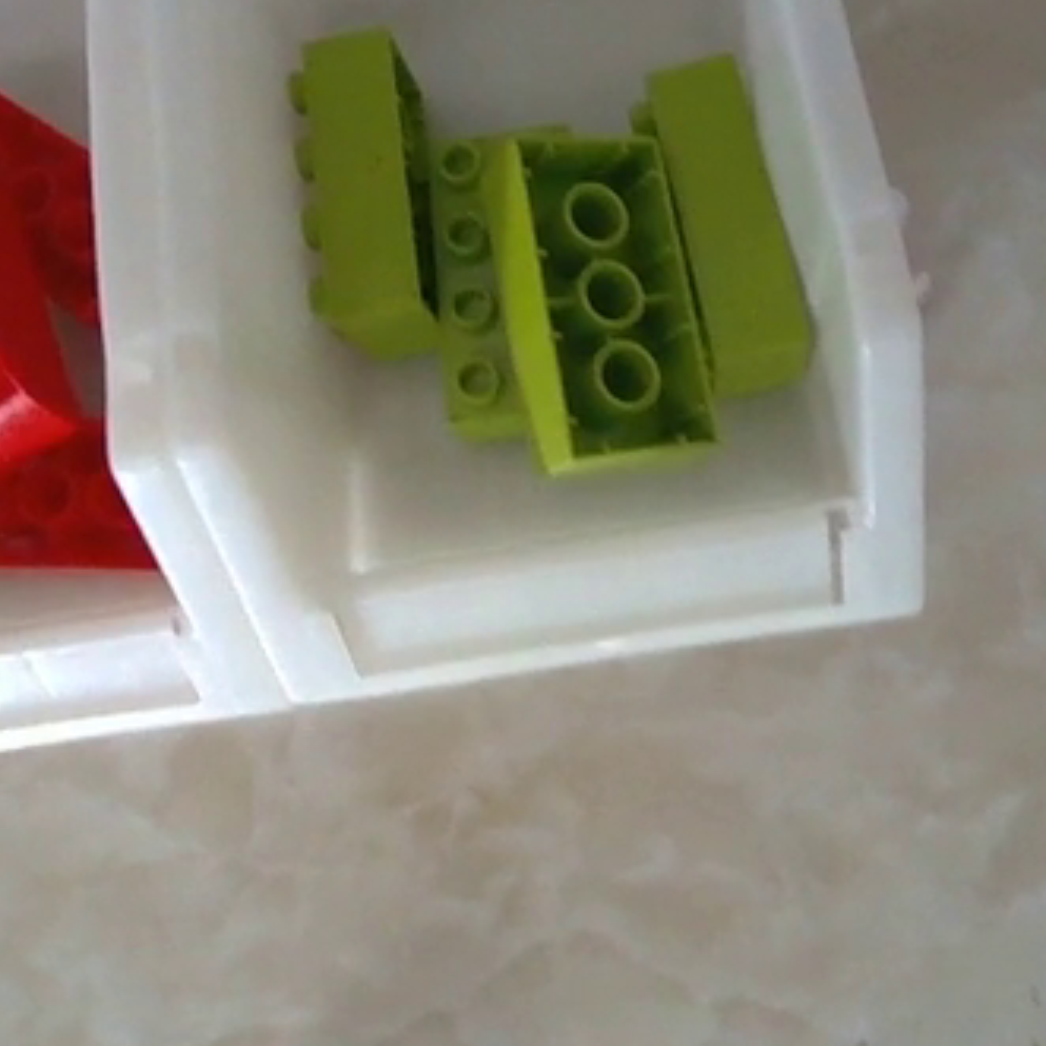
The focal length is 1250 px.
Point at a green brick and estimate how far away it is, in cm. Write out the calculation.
Location: (592, 270)
Endpoints: (505, 316), (685, 281)
Size in the image = sqrt((685 - 505)^2 + (316 - 281)^2) = 183 px
Real size: about 3.6 cm
Depth = focal length * real size / size in the image = 1250 * 3.6 / 183 = 24.6 cm
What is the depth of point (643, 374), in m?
0.236
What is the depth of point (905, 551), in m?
0.219
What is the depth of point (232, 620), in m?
0.221
